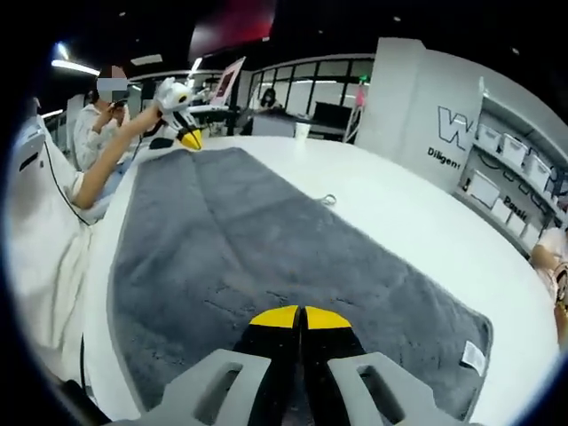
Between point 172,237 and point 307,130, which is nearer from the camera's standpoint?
point 172,237

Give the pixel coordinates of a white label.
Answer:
(473, 355)

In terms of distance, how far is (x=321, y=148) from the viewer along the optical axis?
773 mm

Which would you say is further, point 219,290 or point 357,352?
point 219,290

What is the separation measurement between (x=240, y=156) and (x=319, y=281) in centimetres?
41.1

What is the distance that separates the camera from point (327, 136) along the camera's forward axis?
2.591 meters

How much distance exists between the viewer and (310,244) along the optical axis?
0.222 m

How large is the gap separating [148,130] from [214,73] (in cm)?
653.8

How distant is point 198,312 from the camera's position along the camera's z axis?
0.400 ft

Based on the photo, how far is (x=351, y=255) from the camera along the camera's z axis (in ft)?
0.717

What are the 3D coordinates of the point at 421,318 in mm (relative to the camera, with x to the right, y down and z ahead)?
(131, 100, 144)

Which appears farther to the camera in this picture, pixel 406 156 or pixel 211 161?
pixel 406 156

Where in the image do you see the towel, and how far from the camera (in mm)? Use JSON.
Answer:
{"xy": [231, 257], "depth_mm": 181}

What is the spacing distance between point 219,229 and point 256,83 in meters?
6.885

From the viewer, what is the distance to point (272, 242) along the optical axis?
0.214 metres

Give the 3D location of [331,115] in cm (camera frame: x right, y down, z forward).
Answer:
(69.1, -201.3, 313.5)

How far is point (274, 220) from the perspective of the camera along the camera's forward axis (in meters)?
0.252

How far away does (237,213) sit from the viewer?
0.250m

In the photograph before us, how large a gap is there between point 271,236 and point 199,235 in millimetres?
86
